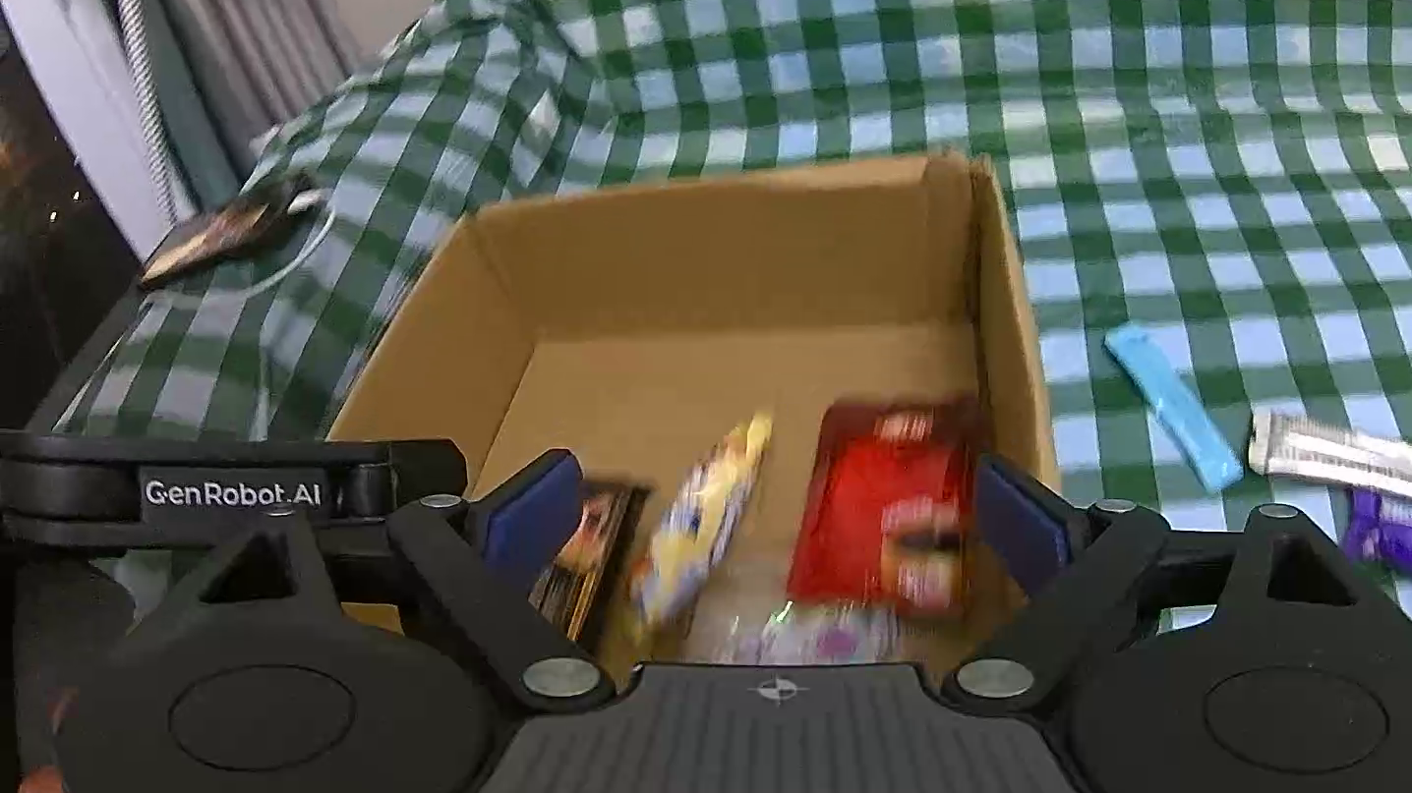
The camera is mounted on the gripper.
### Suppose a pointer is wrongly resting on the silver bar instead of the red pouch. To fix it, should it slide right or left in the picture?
Left.

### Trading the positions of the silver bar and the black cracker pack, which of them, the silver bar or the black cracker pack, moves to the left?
The silver bar.

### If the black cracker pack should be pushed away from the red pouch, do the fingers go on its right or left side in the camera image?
Right.

